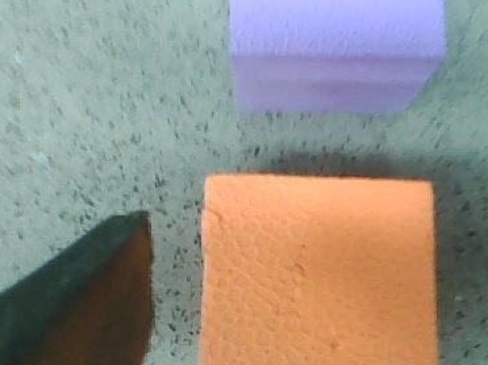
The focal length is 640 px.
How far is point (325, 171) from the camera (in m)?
0.230
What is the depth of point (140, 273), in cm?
10.3
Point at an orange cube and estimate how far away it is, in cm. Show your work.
Pixel: (320, 336)
Opposite edges: (203, 301), (436, 301)
Size in the image = 436 - 203 = 233 px
Real size ~ 5.8 cm
Distance = focal length * real size / size in the image = 640 * 5.8 / 233 = 15.9 cm
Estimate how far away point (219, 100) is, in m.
0.233
